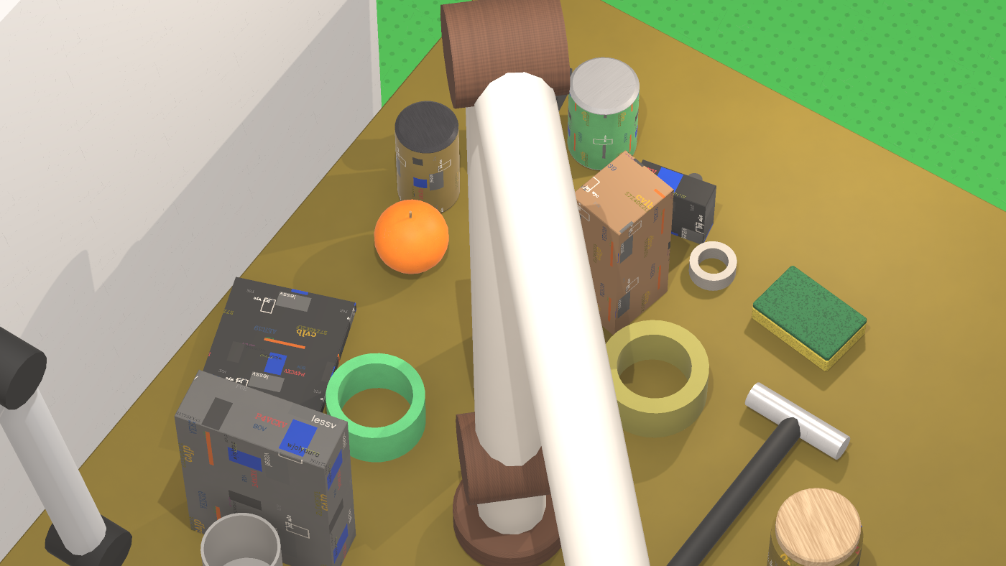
range to the can at pixel x=602, y=111 (meters)	3.83
range to the jar at pixel x=815, y=531 (meters)	3.55
depth reading for the point at x=735, y=265 (meters)	3.83
the hammer at pixel x=760, y=467 observed depth (meters)	3.69
